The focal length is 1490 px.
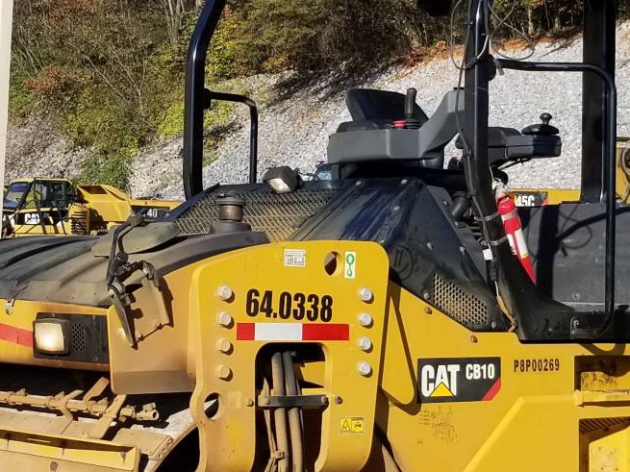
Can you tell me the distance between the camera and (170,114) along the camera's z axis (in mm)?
39772

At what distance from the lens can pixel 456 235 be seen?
15.3 feet

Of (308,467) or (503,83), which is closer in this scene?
(308,467)

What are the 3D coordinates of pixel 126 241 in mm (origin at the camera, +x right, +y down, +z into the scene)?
(-546, 19, 4413)

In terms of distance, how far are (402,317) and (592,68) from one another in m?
0.98

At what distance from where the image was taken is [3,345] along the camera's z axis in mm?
4426

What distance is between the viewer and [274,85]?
36612 mm

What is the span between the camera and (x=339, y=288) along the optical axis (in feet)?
13.8

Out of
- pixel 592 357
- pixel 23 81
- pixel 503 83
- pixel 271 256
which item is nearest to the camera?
pixel 271 256

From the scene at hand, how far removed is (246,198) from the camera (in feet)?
17.2

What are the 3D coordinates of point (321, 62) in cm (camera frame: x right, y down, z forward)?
(18, -411, 3565)

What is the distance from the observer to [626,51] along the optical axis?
104ft

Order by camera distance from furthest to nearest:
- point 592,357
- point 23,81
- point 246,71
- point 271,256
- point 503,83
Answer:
point 23,81, point 246,71, point 503,83, point 592,357, point 271,256

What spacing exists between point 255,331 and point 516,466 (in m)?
1.08

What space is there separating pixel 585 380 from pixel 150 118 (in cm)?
3578

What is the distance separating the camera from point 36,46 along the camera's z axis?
44.8 metres

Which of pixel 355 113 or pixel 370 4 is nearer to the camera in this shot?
pixel 355 113

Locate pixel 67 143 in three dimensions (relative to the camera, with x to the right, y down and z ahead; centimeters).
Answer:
(-679, -253, 4219)

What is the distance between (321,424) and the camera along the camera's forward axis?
4.16 metres

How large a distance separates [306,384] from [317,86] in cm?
3149

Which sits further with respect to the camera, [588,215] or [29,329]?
[588,215]

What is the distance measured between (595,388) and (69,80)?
39.3 metres

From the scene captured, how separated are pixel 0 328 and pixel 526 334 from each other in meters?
1.58
